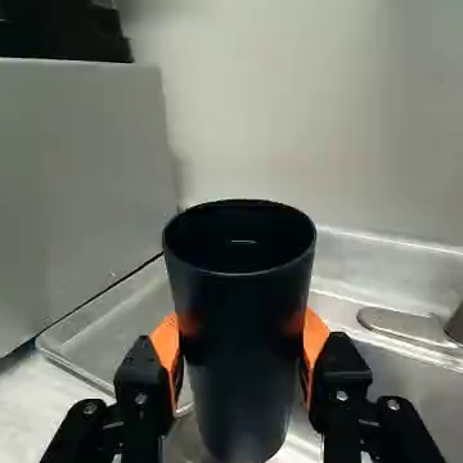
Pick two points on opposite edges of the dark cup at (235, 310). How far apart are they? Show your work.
Actual span ≈ 13.5 cm
Endpoints: (228, 461), (241, 200)
Span in the image = √((241 − 228)² + (461 − 200)²) = 261 px
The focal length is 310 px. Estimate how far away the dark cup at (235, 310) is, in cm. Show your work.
Distance = focal length × actual span ÷ span in the image = 310 × 13.5 ÷ 261 = 16.0 cm
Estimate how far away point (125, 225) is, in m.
0.468
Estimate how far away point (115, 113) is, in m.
0.408
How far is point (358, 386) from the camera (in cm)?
12.5
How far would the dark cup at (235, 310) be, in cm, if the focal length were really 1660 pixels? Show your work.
Distance = focal length × actual span ÷ span in the image = 1660 × 13.5 ÷ 261 = 85.9 cm
